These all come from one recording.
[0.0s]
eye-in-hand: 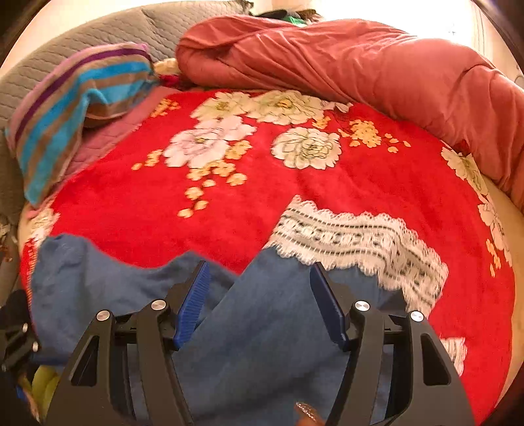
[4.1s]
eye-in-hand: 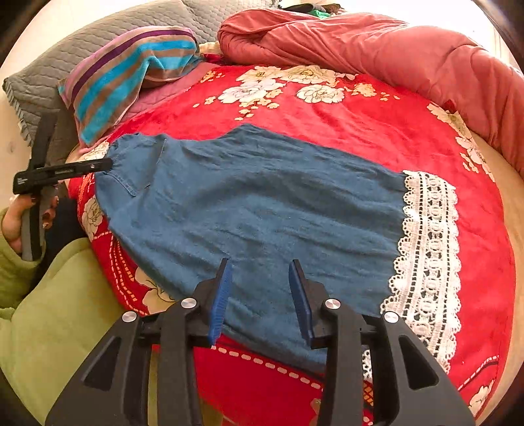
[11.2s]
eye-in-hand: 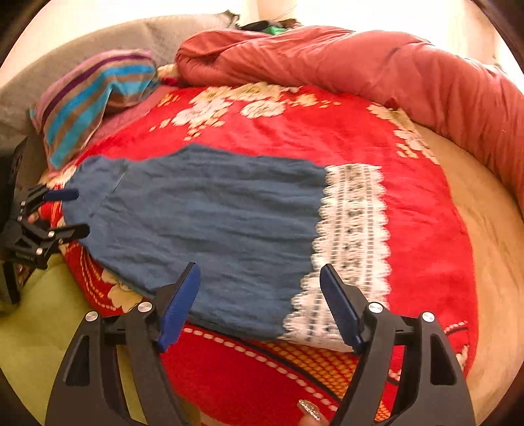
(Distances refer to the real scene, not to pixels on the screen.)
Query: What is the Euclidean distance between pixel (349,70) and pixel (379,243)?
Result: Close to 0.538 metres.
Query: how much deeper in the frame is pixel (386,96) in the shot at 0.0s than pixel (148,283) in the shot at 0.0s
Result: Close to 0.143 metres.
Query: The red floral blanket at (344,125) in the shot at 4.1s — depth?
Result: I'd estimate 0.285 metres.
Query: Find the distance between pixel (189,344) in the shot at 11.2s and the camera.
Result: Pixel (189,344) in the shot at 11.2s sits about 0.128 metres away.
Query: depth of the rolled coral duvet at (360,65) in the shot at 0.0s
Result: I'd estimate 0.299 metres.
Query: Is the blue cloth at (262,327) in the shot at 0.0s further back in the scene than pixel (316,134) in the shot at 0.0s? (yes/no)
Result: No.
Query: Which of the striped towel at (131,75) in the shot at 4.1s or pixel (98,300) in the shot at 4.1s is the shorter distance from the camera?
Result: Pixel (98,300) in the shot at 4.1s is in front.
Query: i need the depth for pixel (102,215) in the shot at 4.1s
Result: It's about 0.234 metres away.
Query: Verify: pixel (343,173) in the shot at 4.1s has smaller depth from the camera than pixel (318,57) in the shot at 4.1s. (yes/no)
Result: Yes.
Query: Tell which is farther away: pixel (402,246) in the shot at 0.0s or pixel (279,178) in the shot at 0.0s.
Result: It's pixel (279,178) in the shot at 0.0s.
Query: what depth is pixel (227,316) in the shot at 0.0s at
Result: Roughly 0.132 metres from the viewpoint.
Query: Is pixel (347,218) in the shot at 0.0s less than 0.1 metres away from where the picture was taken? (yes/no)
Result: No.
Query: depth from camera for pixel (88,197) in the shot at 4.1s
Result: It's roughly 0.273 metres from the lens.
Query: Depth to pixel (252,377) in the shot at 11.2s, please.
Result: Pixel (252,377) in the shot at 11.2s sits about 0.110 metres away.
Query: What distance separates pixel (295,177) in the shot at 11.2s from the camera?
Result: Approximately 0.235 metres.
